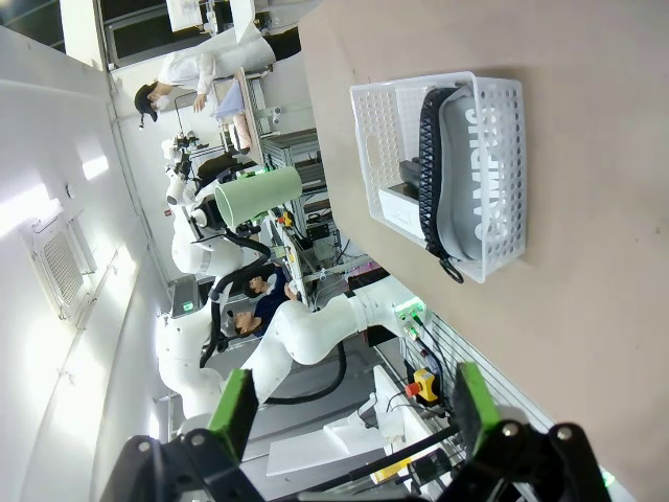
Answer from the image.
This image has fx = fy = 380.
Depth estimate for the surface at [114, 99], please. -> 461.4 cm
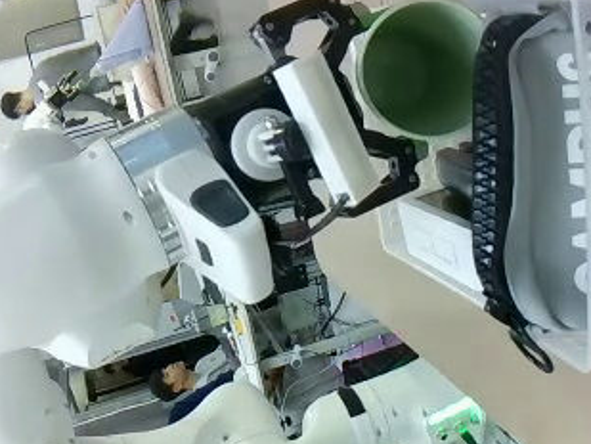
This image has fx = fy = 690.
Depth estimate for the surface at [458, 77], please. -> 44.3 cm
